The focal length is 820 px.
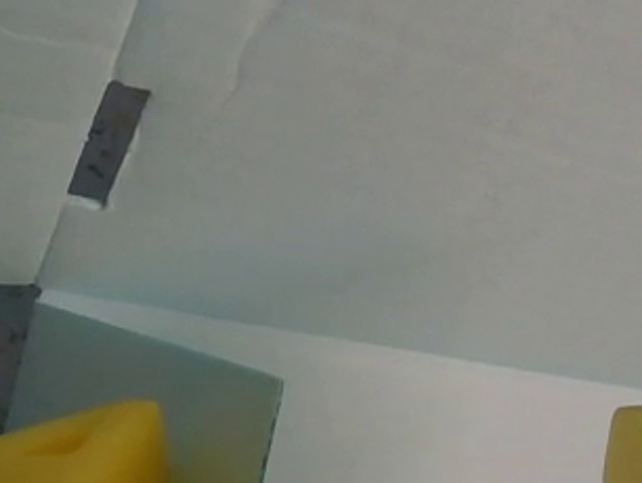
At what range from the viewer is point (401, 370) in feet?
0.507

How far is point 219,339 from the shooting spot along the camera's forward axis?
13.9 centimetres

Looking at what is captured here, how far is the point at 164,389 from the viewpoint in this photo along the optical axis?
3.98 inches

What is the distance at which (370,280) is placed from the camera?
13.5 cm

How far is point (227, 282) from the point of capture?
5.16 inches

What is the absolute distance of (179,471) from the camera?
9.6 cm

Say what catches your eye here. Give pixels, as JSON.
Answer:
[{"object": "card panel", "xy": [544, 66]}]

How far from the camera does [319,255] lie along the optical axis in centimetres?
12.9

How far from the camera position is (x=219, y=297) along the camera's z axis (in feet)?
0.438

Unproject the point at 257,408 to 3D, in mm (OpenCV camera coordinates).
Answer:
(-7, 18, 93)
